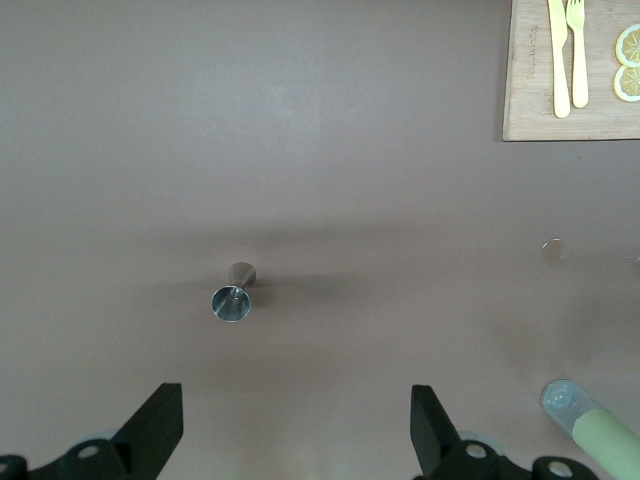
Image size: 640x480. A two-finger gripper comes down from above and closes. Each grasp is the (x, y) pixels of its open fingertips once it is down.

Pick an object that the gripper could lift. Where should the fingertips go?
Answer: [[208, 289], [257, 306]]

